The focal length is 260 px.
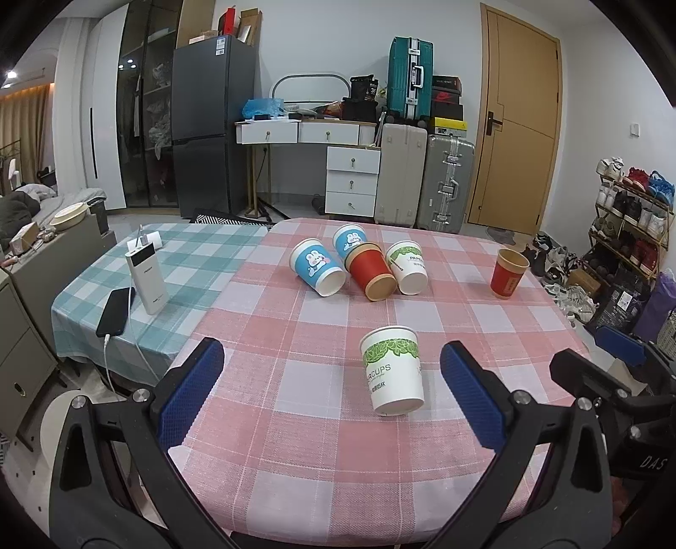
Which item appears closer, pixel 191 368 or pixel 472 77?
pixel 191 368

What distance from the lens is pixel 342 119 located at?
1583mm

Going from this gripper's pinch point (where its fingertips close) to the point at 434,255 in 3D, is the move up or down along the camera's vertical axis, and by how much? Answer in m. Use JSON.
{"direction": "up", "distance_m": 0.058}

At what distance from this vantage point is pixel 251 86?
5.664 ft

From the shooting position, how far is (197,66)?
1296 mm

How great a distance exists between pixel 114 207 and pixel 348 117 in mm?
2530

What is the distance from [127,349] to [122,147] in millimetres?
2443

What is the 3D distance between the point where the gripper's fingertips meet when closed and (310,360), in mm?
208

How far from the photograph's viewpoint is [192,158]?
1.671 m

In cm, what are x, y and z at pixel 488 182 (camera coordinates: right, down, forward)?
(148.6, -78.6, 205.2)

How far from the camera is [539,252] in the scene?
60.94 inches

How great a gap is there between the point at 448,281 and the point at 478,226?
214.9cm

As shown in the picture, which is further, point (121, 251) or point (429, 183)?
point (429, 183)

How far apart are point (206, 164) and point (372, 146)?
1223 mm

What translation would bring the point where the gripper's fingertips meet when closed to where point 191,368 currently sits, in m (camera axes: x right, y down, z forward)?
(-0.052, 0.003, -0.049)

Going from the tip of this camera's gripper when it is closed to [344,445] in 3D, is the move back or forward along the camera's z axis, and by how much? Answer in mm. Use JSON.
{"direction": "forward", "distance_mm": 89}

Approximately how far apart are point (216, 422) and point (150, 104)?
253.8 centimetres

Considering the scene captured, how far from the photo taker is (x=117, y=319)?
1.405ft

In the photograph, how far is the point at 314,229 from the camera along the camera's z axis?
68.4cm

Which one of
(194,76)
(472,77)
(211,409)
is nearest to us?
(211,409)

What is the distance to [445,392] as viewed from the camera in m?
0.274

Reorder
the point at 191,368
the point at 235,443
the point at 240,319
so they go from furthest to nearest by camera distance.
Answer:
the point at 240,319 → the point at 235,443 → the point at 191,368

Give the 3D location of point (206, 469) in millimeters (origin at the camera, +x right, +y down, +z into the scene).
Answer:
(-123, 201, 174)

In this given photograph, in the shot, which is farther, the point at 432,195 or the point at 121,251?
the point at 432,195

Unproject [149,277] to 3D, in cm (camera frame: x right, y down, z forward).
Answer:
(-38.6, 2.6, 45.4)

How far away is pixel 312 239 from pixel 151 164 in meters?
2.274

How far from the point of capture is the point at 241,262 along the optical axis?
681 millimetres
